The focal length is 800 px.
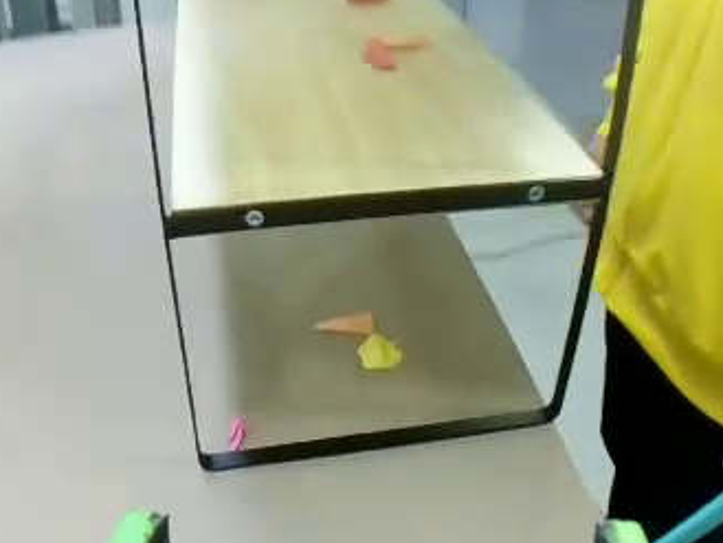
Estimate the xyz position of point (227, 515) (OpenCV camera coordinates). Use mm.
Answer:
(-68, 125, 396)

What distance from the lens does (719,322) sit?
20.70 inches

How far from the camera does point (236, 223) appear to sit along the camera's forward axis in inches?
13.09

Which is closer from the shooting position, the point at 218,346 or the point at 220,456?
the point at 220,456

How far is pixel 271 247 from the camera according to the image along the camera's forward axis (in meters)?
0.608

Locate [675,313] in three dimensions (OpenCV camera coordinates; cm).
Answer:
(23.7, 3.0, 57.4)

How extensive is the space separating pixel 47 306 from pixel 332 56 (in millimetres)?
295

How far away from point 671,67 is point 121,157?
0.537m

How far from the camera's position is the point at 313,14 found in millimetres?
555

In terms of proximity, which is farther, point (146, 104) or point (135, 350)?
point (146, 104)

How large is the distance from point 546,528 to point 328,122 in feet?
0.735

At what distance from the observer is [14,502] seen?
16.38 inches

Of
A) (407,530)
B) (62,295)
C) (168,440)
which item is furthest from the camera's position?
(62,295)

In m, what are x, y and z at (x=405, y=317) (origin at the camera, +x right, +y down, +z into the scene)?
(0.029, 0.030, 0.518)

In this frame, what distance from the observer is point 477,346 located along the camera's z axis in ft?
1.588

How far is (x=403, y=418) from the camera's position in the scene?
44.1cm

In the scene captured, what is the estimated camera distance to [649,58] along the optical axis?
1.776 feet

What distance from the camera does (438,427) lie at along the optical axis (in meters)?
0.427

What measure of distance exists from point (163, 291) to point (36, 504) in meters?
0.204

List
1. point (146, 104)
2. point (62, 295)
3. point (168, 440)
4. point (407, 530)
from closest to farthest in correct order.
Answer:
point (407, 530) → point (168, 440) → point (62, 295) → point (146, 104)

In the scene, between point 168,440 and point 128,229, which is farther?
point 128,229

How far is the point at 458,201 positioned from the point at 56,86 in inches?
34.25

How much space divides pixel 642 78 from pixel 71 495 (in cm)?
47.4
